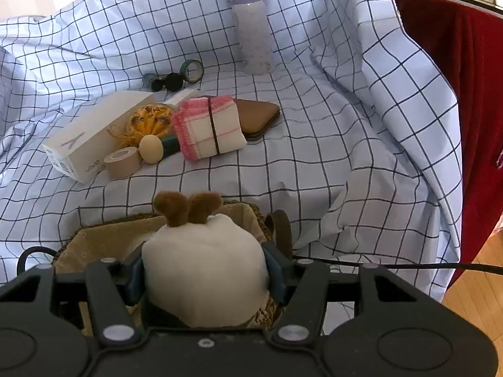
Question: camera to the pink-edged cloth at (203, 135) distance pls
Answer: 343 millimetres

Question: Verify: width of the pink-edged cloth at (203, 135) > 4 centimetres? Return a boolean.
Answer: true

